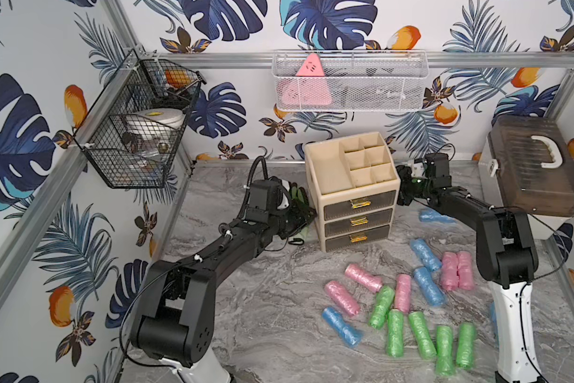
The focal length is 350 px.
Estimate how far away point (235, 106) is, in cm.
111.3
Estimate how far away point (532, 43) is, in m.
0.946
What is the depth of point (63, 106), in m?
0.712
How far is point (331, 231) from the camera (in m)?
0.920
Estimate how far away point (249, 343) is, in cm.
85.7
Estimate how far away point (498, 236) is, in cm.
65.1
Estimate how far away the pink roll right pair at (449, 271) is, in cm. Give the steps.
Edge pixels: (449, 251), (449, 291)
Actual size ≈ 11.1 cm
Size in the image = 291 − 251 = 40 px
Depth = focal length × actual size / size in the image = 350 × 11.1 / 40 = 97.1 cm
